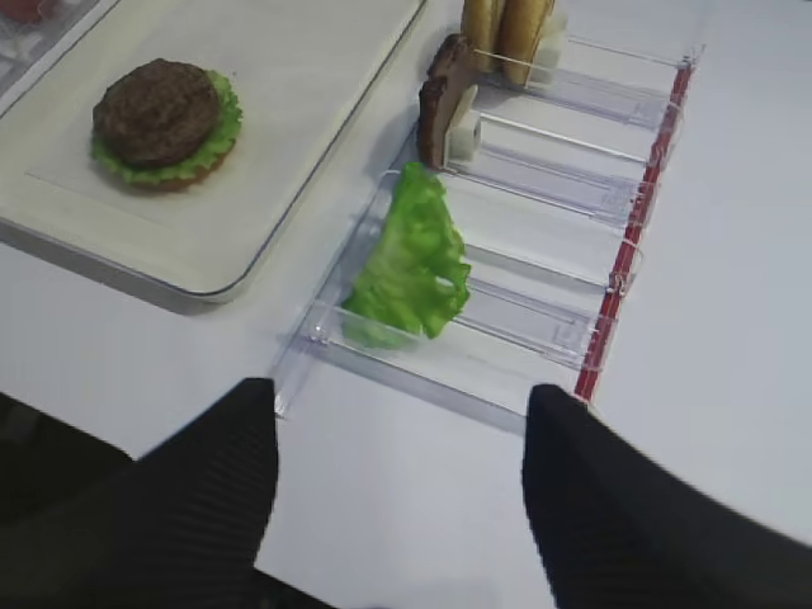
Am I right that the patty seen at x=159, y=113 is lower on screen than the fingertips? no
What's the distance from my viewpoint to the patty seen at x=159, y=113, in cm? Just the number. 44.8
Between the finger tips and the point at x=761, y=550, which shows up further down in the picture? the point at x=761, y=550
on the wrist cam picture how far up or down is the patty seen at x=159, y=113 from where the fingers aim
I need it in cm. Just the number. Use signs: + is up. 1.8
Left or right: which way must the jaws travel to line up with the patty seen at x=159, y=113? left
